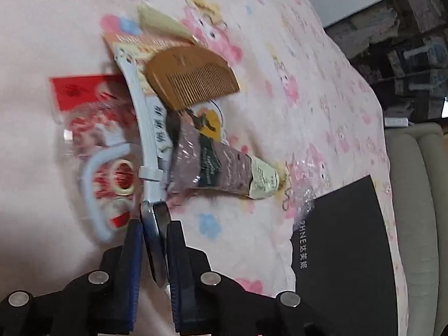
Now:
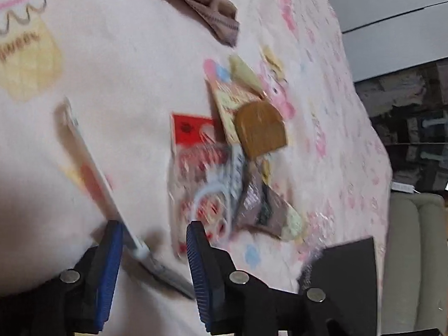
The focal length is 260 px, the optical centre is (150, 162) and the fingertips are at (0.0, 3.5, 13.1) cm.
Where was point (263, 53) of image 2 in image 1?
out of view
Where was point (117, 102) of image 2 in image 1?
out of view
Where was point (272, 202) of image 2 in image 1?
[222, 156]
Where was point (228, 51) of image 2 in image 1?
[136, 2]
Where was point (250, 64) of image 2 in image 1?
[166, 10]
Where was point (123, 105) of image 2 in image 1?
out of view
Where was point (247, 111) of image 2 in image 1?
[161, 58]
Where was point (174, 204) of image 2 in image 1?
[69, 177]
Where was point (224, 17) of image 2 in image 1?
out of view
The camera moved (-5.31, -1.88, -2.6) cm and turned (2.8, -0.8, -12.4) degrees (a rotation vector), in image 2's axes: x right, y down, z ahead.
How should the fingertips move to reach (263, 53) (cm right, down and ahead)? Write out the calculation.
Same point in image 1: out of view, so can't triangulate
Depth by eye ≈ 26.6 cm
Right of the camera ≈ 13.3 cm
Down from the camera ≈ -12.9 cm
From the fingertips = (right, down, depth) - fingertips = (13.3, -12.9, 26.6) - (0.0, 3.5, 13.1) = (13.3, -16.4, 13.5) cm
Would the fingertips close on that exact spot? no
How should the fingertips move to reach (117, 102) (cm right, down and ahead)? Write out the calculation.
Same point in image 1: out of view, so can't triangulate
Depth by eye ≈ 12.7 cm
Right of the camera = (x - centre x) · depth / focal length = (117 - 150) · 12.7 / 260 = -1.6 cm
Down from the camera = (y - centre y) · depth / focal length = (102 - 162) · 12.7 / 260 = -2.9 cm
From the fingertips = (right, down, depth) - fingertips = (-1.6, -2.9, 12.7) - (0.0, 3.5, 13.1) = (-1.6, -6.4, -0.4) cm
Would the fingertips close on that exact spot? no
